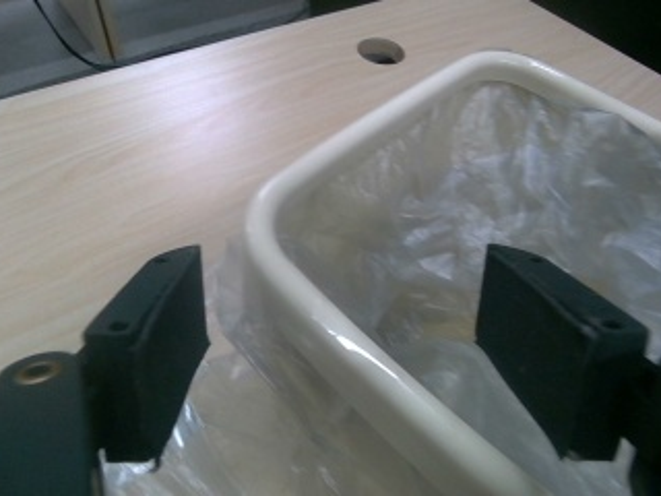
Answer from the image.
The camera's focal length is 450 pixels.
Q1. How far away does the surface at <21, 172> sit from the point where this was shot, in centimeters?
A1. The camera is 30.5 cm from the surface at <21, 172>.

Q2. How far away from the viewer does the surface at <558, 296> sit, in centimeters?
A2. 8.4 cm.

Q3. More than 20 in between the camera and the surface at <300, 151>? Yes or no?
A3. no

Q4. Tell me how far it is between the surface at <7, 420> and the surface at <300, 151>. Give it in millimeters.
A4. It comes to 321 mm.

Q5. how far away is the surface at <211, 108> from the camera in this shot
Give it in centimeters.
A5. 37.3 cm or so.

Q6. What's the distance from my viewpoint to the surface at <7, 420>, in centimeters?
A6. The depth is 5.2 cm.

